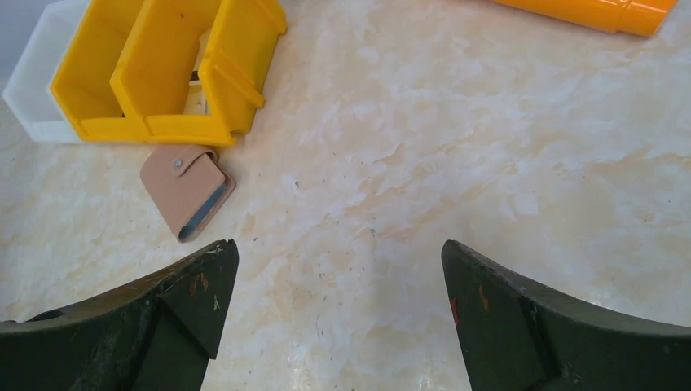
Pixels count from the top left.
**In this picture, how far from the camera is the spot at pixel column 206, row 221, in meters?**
0.333

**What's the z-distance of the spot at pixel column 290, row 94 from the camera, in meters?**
0.344

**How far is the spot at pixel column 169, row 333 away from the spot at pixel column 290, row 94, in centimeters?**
28.7

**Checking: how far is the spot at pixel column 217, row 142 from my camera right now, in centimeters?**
32.0

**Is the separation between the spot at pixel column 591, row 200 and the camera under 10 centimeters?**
no

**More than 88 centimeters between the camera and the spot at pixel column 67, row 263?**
no

